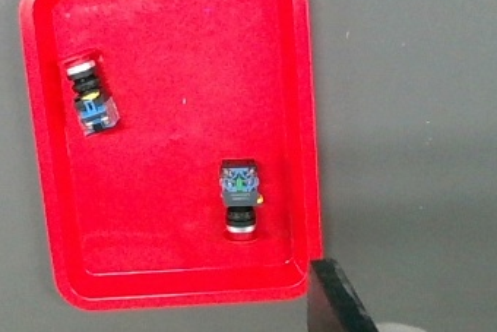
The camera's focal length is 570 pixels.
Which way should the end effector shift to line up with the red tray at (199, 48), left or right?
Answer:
right
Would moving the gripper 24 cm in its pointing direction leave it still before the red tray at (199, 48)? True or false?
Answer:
true
